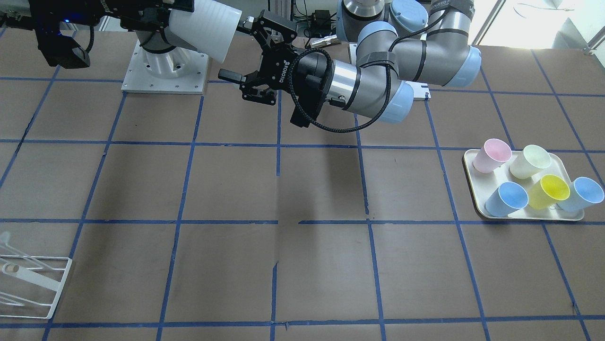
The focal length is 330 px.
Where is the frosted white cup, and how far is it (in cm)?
(209, 29), 44.8 cm
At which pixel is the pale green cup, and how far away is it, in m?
(533, 158), 0.933 m
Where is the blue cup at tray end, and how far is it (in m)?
(584, 191), 0.879 m
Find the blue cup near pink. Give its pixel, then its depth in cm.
(509, 196), 87.6 cm
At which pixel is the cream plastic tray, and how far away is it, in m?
(497, 194), 0.845 m
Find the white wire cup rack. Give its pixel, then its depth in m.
(28, 276), 0.648 m
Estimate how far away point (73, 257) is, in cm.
78.1
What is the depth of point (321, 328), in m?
0.732
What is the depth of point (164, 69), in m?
1.042
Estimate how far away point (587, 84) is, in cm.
115.4
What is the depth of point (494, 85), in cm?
113.5
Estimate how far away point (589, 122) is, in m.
1.066
